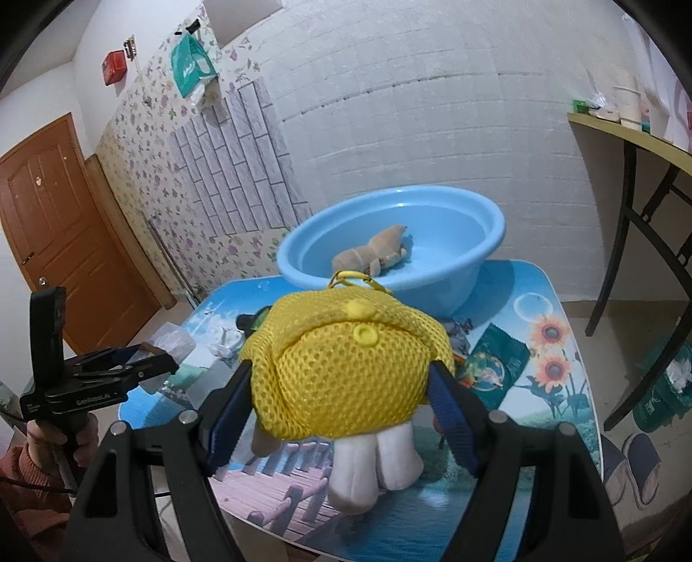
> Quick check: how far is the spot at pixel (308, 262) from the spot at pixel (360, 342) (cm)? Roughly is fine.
23 centimeters
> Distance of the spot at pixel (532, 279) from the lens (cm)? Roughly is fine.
27 centimeters
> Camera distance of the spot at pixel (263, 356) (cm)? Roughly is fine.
10 centimeters
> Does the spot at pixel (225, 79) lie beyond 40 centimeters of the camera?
Yep
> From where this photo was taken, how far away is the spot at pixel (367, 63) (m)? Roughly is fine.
0.53 meters
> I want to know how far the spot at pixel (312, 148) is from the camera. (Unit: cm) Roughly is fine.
77 centimeters
